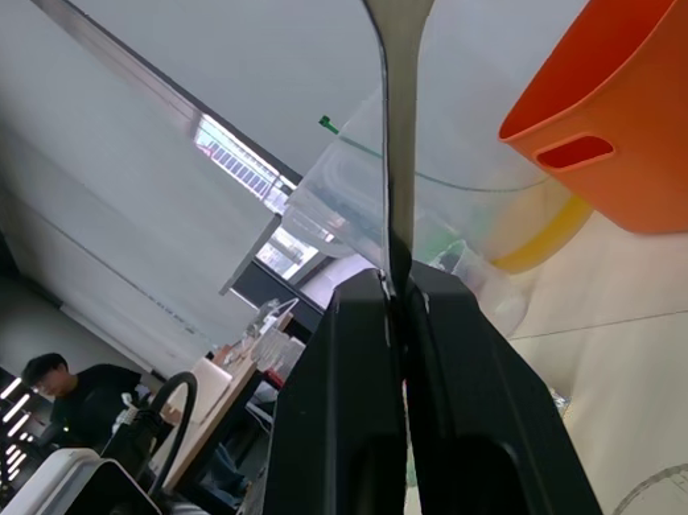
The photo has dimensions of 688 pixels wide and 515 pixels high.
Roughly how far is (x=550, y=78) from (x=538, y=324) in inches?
9.21

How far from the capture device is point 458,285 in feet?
0.259

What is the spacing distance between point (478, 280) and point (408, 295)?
47.5 cm

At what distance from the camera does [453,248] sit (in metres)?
0.566

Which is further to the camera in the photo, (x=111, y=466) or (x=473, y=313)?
(x=111, y=466)

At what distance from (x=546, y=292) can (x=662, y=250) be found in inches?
5.01

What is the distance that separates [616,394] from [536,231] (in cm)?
23.2

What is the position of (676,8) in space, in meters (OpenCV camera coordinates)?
(0.205, -0.153, 0.312)

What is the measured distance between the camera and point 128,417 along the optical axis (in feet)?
0.722

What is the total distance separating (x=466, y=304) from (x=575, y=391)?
1.199ft

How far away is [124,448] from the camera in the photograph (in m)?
0.204

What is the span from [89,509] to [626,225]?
43.4 centimetres

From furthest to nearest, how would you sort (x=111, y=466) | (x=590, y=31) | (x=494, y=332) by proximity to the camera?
(x=590, y=31) > (x=111, y=466) > (x=494, y=332)

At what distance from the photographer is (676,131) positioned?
332 millimetres

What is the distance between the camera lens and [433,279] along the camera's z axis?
8.1 centimetres

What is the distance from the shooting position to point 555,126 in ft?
1.225

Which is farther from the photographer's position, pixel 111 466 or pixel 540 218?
pixel 540 218

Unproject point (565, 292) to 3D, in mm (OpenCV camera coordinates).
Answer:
(210, 33, 491)

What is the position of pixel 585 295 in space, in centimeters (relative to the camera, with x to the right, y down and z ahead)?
(21.6, 3.3, 46.3)

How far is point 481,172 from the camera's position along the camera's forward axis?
21.94 inches

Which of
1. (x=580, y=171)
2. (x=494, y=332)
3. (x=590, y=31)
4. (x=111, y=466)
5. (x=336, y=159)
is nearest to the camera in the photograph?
(x=494, y=332)

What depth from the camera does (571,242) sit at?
54.8cm

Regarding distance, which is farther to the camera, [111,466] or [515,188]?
[515,188]
